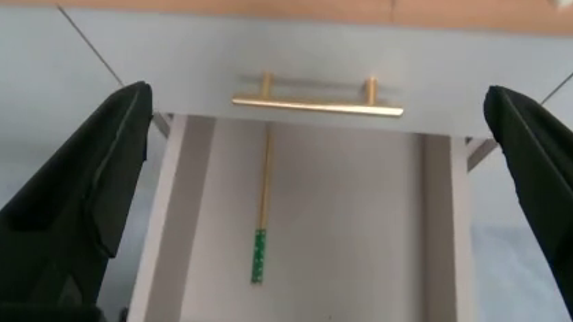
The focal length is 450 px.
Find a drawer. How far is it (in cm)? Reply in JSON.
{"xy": [368, 285], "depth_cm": 58.6}
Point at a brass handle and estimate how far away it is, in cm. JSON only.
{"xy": [261, 100], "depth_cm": 36.9}
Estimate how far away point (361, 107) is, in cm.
36.4
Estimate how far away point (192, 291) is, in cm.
58.9
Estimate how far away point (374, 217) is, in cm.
61.9
